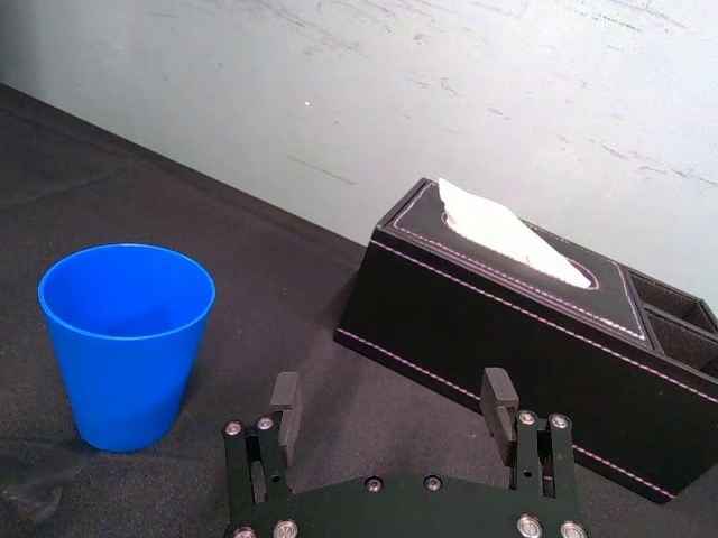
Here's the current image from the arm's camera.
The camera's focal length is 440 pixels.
**Question:** Quick check: how far is the spot at pixel [199, 512] from the spot at pixel [322, 122], in centimetres?
**Answer:** About 58 cm

**Question:** Please report the distance between the lens and the spot at pixel [668, 45]. [centimetres]
**Answer:** About 49 cm

**Question:** Is the spot at pixel [394, 214] less than 20 cm from the camera? Answer yes or no.
**Answer:** No

**Question:** Between the spot at pixel [392, 21] and the spot at pixel [322, 122], what's closest to the camera?
**Answer:** The spot at pixel [392, 21]

**Question:** camera to the spot at pixel [297, 509] distance pls
[centimetres]
**Answer:** About 12 cm

